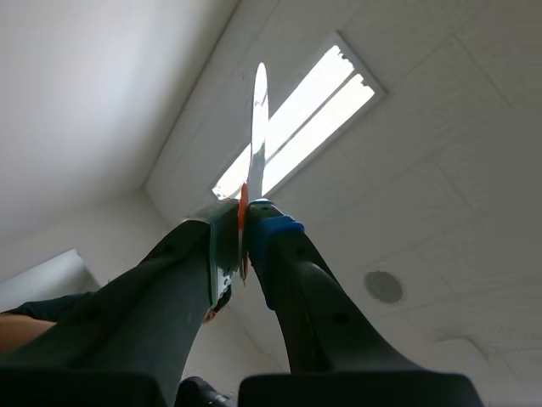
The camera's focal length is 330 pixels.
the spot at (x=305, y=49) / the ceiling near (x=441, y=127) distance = 1.9 ft
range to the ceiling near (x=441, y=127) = 3.5 ft
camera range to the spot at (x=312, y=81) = 4.3 ft
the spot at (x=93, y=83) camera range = 4.3 ft
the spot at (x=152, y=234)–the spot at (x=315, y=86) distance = 5.8 ft
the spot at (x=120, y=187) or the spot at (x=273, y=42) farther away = The spot at (x=120, y=187)
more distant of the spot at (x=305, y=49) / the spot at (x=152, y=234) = The spot at (x=152, y=234)
